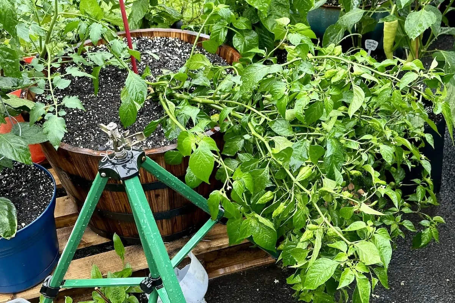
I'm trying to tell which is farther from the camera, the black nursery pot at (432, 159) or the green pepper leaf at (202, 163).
the black nursery pot
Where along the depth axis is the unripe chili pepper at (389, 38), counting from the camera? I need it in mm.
1995 mm
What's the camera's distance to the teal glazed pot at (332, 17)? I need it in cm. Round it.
233 cm
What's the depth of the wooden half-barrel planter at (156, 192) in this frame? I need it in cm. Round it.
170 cm
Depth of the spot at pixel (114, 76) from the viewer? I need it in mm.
1904 mm
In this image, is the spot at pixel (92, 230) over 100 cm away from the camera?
yes
